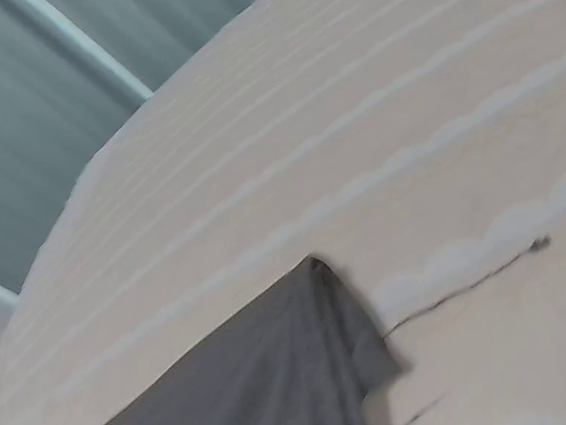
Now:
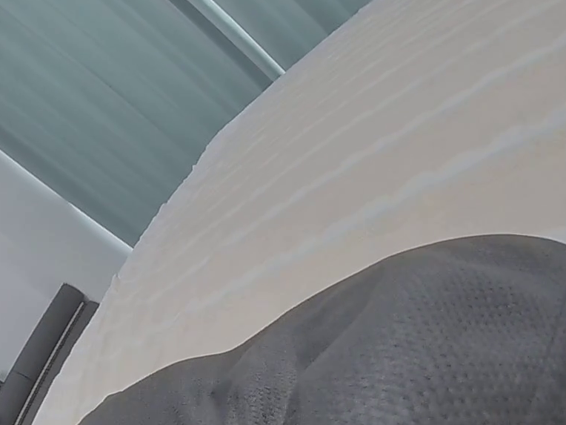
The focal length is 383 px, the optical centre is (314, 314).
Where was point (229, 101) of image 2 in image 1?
[95, 129]
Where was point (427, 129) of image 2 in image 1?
[318, 153]
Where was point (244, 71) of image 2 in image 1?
[108, 97]
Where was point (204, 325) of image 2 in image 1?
[122, 374]
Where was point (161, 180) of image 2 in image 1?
[33, 219]
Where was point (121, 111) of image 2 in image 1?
out of view
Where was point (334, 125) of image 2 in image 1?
[219, 151]
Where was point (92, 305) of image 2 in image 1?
out of view
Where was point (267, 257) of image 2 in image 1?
[176, 295]
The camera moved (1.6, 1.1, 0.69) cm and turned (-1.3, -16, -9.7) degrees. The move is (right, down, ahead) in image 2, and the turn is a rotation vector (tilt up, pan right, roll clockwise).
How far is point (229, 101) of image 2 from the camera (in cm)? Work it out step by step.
In image 1: (95, 129)
Lens distortion: too large to triangulate
Depth by eye ≈ 148.7 cm
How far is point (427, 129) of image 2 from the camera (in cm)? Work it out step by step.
In image 1: (318, 153)
Lens distortion: too large to triangulate
Depth by eye ≈ 21.8 cm
